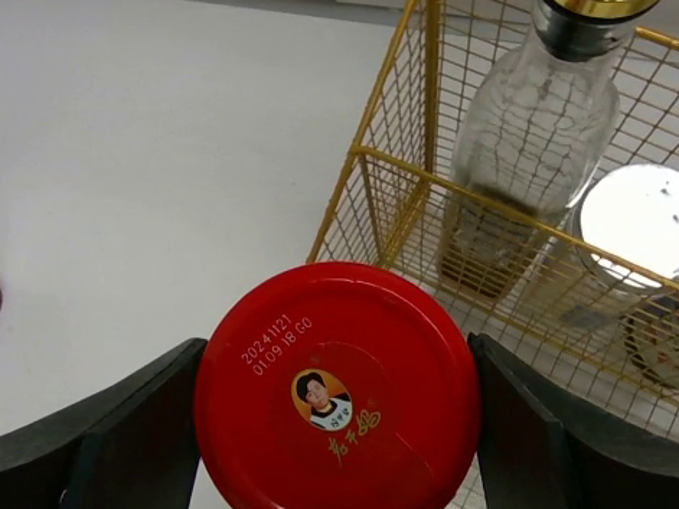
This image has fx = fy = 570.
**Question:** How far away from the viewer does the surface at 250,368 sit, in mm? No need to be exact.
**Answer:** I'd estimate 123 millimetres.

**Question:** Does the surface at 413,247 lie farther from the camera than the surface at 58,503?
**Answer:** yes

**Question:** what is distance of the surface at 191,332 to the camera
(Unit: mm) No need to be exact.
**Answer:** I'd say 448 millimetres.

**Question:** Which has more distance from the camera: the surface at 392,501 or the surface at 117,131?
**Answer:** The more distant is the surface at 117,131.

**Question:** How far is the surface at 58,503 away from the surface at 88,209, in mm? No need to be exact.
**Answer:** roughly 464 millimetres

